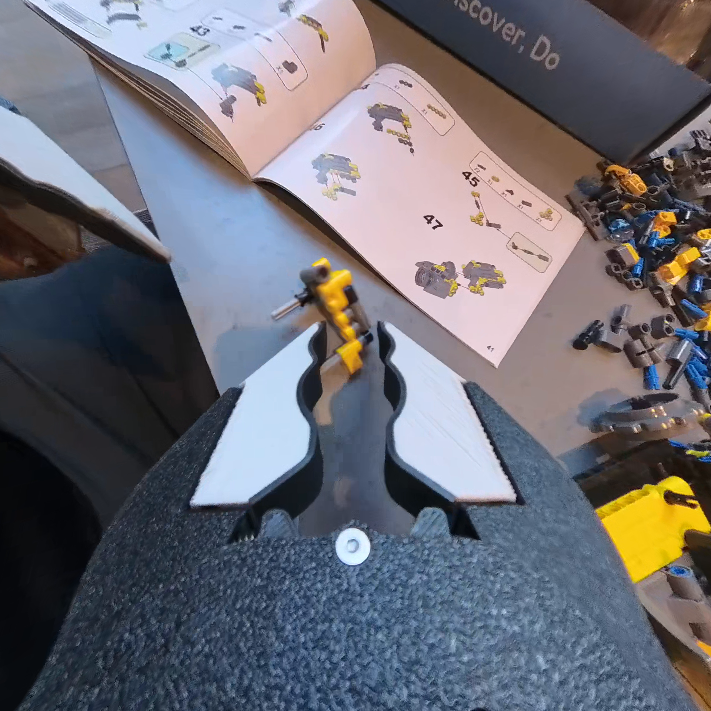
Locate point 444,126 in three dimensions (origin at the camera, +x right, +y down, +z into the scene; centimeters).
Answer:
(5.8, -14.9, 19.4)

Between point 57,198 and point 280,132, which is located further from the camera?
point 280,132

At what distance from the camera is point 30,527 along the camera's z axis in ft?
0.52

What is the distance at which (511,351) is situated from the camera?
0.17 metres

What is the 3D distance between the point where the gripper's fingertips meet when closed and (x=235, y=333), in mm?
63

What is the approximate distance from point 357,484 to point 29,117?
1.45 m

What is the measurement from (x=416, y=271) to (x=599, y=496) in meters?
0.14

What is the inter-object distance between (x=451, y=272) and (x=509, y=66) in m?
0.16

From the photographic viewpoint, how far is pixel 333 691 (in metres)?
0.04

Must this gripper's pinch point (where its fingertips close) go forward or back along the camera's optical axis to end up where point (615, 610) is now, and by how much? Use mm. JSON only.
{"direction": "back", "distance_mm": 105}

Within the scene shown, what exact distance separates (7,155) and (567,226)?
27.8 centimetres

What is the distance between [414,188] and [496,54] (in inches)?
4.97

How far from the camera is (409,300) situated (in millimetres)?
172

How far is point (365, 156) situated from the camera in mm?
176

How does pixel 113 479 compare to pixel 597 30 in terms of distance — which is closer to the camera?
pixel 597 30

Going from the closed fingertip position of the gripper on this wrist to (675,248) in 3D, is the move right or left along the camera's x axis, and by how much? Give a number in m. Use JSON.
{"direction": "right", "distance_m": 0.211}

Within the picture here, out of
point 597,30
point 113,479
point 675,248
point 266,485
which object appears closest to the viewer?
point 266,485

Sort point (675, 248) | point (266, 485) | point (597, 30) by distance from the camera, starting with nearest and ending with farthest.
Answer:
point (266, 485), point (597, 30), point (675, 248)

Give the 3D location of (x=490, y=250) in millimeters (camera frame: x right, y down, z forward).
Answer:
(85, -66, 187)

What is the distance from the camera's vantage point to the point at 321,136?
0.580 feet

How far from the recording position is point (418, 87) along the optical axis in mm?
193

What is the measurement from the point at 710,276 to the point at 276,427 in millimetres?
296

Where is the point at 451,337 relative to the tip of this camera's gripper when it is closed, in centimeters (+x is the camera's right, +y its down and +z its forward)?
(5.6, 0.3, 1.9)

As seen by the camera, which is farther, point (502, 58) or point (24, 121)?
point (502, 58)

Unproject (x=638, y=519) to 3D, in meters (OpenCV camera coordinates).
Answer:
(0.114, 0.066, 0.120)

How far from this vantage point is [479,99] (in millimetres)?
216

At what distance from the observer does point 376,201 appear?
174mm
